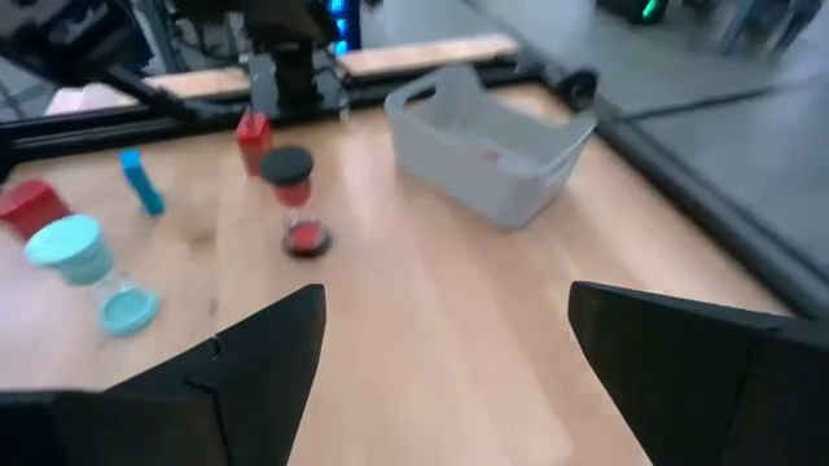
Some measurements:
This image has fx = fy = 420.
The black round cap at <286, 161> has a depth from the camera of 0.350 m.
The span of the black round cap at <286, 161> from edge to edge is 0.043 m.
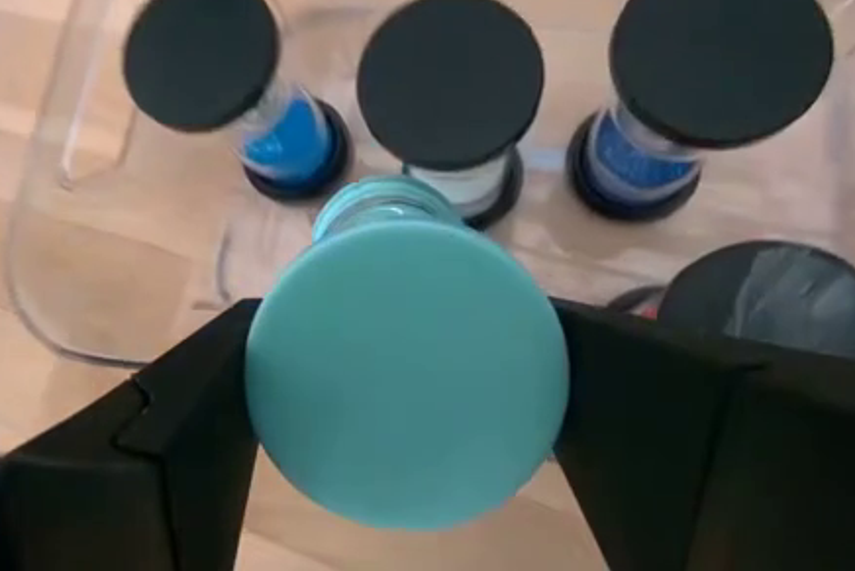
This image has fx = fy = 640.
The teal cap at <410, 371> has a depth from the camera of 0.085 m.
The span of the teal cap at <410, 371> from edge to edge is 0.043 m.
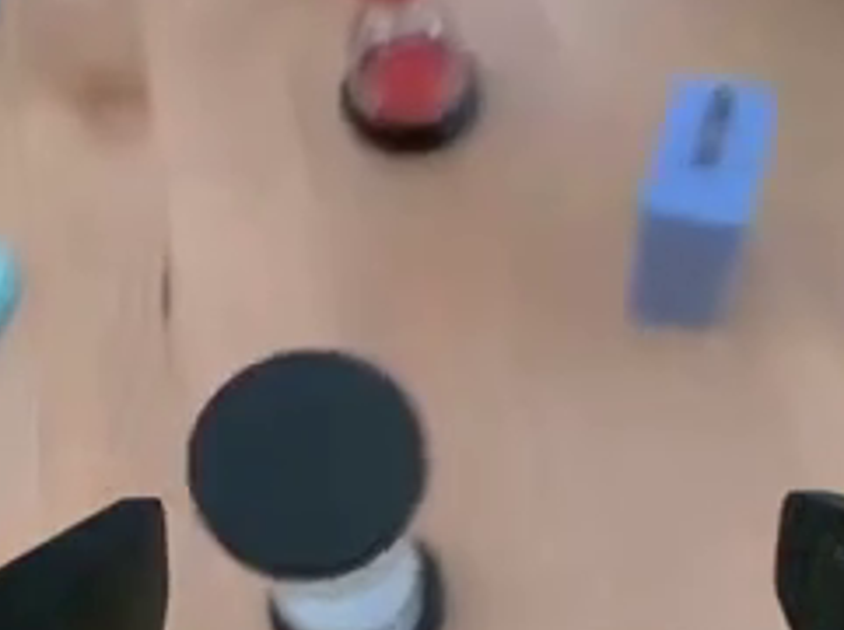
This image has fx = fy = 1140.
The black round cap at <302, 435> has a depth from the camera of 0.219 m.
